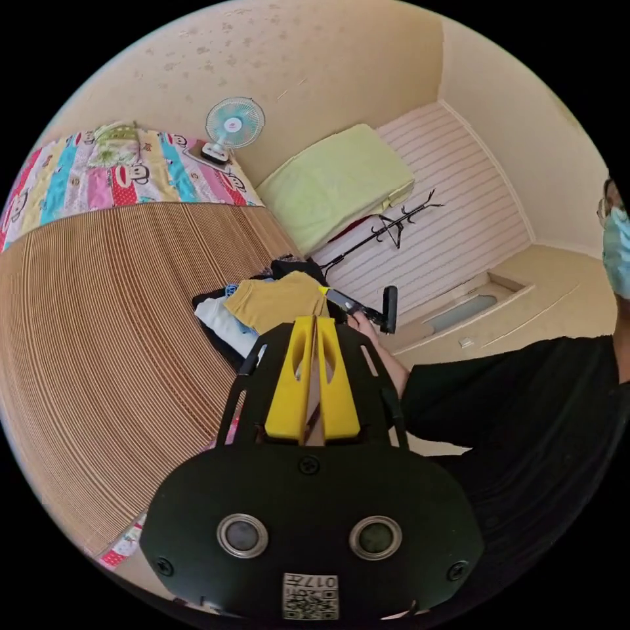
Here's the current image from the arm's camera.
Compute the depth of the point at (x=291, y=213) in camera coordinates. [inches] 65.8 inches
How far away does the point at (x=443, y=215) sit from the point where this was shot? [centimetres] 160.4 centimetres
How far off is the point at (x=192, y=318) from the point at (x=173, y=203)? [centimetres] 49.9 centimetres
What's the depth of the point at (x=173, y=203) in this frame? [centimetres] 48.9 centimetres
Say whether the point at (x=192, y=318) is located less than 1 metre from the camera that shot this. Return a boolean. True
